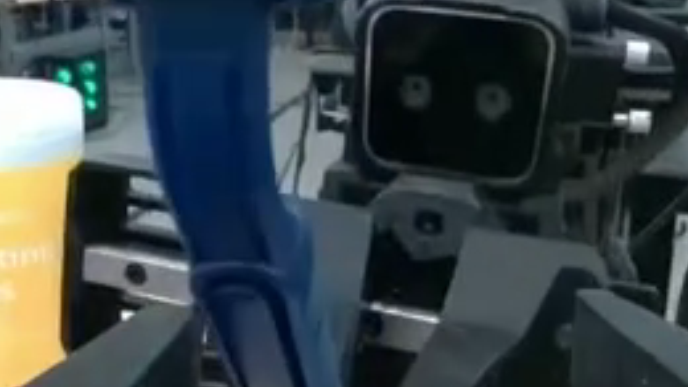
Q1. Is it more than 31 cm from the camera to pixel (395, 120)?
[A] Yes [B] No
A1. B

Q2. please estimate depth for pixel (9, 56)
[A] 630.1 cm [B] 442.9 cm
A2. B

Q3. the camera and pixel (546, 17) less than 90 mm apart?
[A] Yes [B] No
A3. B

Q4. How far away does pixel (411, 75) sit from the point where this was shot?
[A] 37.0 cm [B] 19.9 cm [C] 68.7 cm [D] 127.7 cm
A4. B

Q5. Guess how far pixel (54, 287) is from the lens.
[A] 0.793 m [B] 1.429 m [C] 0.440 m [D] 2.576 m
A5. C

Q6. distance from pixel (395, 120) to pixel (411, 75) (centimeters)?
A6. 1.2 cm

